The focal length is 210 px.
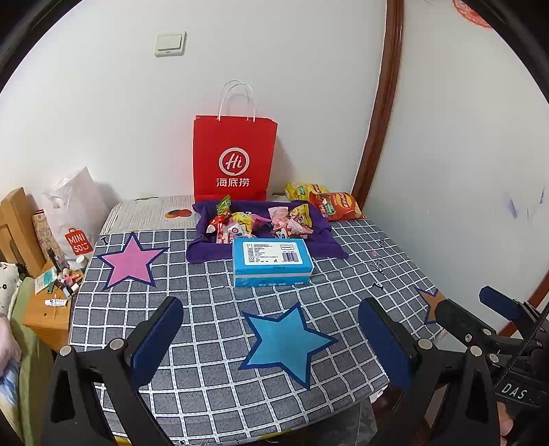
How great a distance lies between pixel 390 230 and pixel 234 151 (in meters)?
0.673

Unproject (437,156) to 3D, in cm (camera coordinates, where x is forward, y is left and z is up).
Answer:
(54.3, -55.7, 24.1)

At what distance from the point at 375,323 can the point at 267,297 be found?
32.6cm

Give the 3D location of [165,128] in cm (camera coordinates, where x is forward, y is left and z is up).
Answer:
(54.4, 33.0, 29.7)

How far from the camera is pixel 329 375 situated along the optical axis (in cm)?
26.8

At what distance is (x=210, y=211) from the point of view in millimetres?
581

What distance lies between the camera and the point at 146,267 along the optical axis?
15.56 inches

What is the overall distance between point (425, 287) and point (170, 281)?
65.1 cm

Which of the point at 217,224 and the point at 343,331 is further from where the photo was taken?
the point at 217,224

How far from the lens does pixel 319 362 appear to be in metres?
0.287

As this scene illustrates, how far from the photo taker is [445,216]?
54.0cm

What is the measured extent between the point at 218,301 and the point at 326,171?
0.672 m

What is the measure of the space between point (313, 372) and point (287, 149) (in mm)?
679

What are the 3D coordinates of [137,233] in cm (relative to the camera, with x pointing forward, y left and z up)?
(46.7, 35.3, -2.2)

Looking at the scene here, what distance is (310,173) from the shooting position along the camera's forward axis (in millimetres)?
822

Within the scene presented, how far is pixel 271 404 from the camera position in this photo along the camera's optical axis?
0.714 ft

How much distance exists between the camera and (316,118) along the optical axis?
2.285 ft

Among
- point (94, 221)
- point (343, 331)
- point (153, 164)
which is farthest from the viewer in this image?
point (153, 164)

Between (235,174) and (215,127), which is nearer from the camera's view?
(215,127)

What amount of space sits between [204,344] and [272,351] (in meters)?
0.111

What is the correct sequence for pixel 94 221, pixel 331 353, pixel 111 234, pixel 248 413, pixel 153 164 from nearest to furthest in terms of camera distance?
pixel 248 413 → pixel 331 353 → pixel 111 234 → pixel 94 221 → pixel 153 164

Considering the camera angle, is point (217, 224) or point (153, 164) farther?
point (153, 164)

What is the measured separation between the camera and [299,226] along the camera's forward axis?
0.503 m
